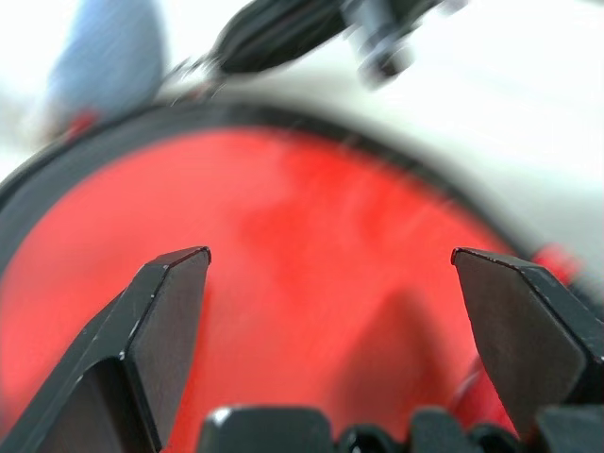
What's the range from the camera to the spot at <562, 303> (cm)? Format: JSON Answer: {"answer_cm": 6.7}
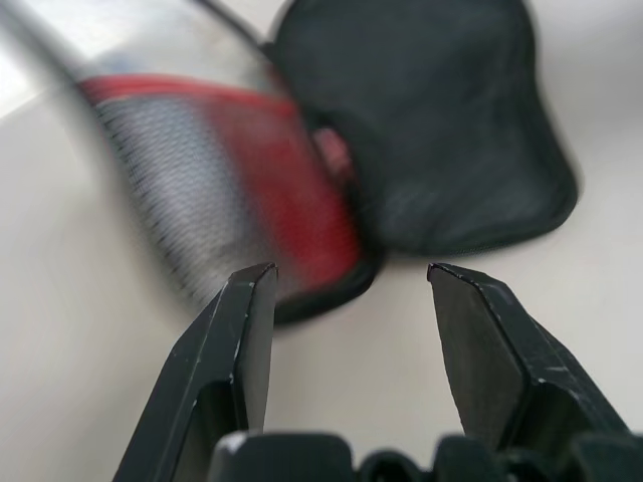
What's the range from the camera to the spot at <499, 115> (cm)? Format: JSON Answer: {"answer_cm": 22.0}
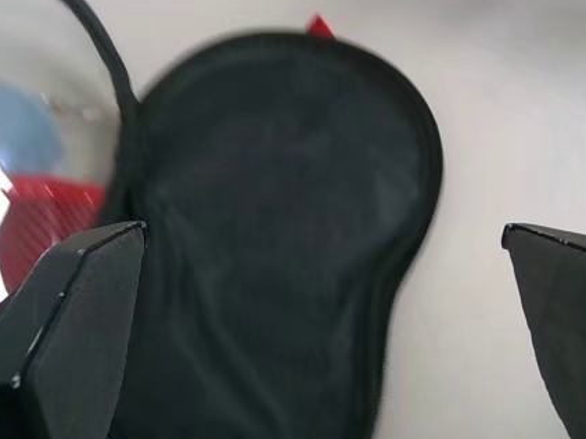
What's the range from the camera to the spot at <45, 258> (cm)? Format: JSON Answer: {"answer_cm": 7.8}
